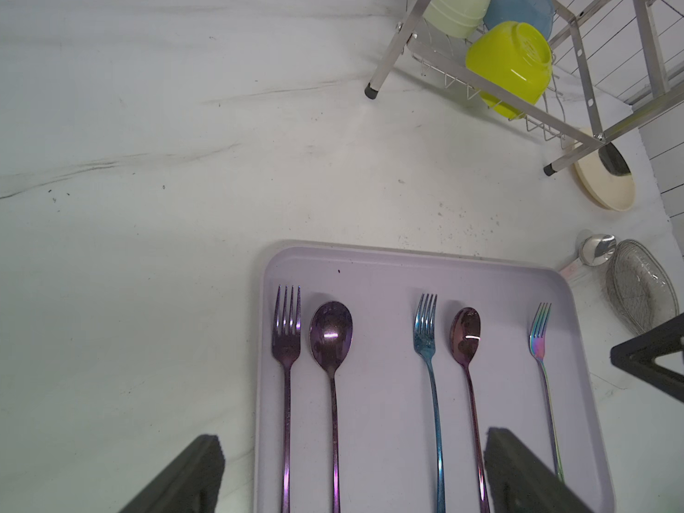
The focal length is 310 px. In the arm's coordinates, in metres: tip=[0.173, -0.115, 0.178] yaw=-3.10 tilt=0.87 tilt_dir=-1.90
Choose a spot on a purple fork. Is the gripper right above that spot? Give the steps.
Purple fork: pixel (287, 336)
Going straight down, the gripper lands at: (246, 402)
Offset right in the image ~ 0.029 m
Offset up in the image ~ 0.047 m
Image right, in the arm's axes = (cos(yaw), sin(yaw)) = (cos(-3.10), sin(-3.10)) = (-0.999, -0.042)
Image up, in the arm's axes = (-sin(yaw), cos(yaw)) = (0.042, -0.999)
Move = offset right * image right + offset up * image up = 0.029 * (-0.999, -0.042) + 0.047 * (0.042, -0.999) = (-0.027, -0.048) m
Target = tip + move = (0.173, -0.115) + (-0.027, -0.048) = (0.146, -0.163) m
Length of the move = sqrt((-0.027)**2 + (-0.048)**2) = 0.055 m
Lined up (within 0.02 m)? 0.055 >= 0.02, so no
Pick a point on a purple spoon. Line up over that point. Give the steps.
Purple spoon: pixel (330, 331)
Going straight down, the gripper lands at: (246, 402)
Offset right in the image ~ 0.062 m
Offset up in the image ~ 0.050 m
Image right, in the arm's axes = (cos(yaw), sin(yaw)) = (cos(-3.10), sin(-3.10)) = (-0.999, -0.042)
Image up, in the arm's axes = (-sin(yaw), cos(yaw)) = (0.042, -0.999)
Move = offset right * image right + offset up * image up = 0.062 * (-0.999, -0.042) + 0.050 * (0.042, -0.999) = (-0.060, -0.053) m
Target = tip + move = (0.173, -0.115) + (-0.060, -0.053) = (0.113, -0.168) m
Length of the move = sqrt((-0.060)**2 + (-0.053)**2) = 0.080 m
Lined up before moving (within 0.02 m)? 0.080 >= 0.02, so no
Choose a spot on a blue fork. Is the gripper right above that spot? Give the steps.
Blue fork: pixel (425, 336)
Going straight down, the gripper lands at: (246, 402)
Offset right in the image ~ 0.169 m
Offset up in the image ~ 0.053 m
Image right, in the arm's axes = (cos(yaw), sin(yaw)) = (cos(-3.10), sin(-3.10)) = (-0.999, -0.042)
Image up, in the arm's axes = (-sin(yaw), cos(yaw)) = (0.042, -0.999)
Move = offset right * image right + offset up * image up = 0.169 * (-0.999, -0.042) + 0.053 * (0.042, -0.999) = (-0.167, -0.060) m
Target = tip + move = (0.173, -0.115) + (-0.167, -0.060) = (0.006, -0.175) m
Length of the move = sqrt((-0.167)**2 + (-0.060)**2) = 0.177 m
Lined up (within 0.02 m)? 0.177 >= 0.02, so no
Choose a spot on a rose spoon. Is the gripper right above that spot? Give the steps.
Rose spoon: pixel (465, 333)
Going straight down, the gripper lands at: (246, 402)
Offset right in the image ~ 0.206 m
Offset up in the image ~ 0.055 m
Image right, in the arm's axes = (cos(yaw), sin(yaw)) = (cos(-3.10), sin(-3.10)) = (-0.999, -0.042)
Image up, in the arm's axes = (-sin(yaw), cos(yaw)) = (0.042, -0.999)
Move = offset right * image right + offset up * image up = 0.206 * (-0.999, -0.042) + 0.055 * (0.042, -0.999) = (-0.203, -0.064) m
Target = tip + move = (0.173, -0.115) + (-0.203, -0.064) = (-0.030, -0.179) m
Length of the move = sqrt((-0.203)**2 + (-0.064)**2) = 0.213 m
Lined up (within 0.02 m)? 0.213 >= 0.02, so no
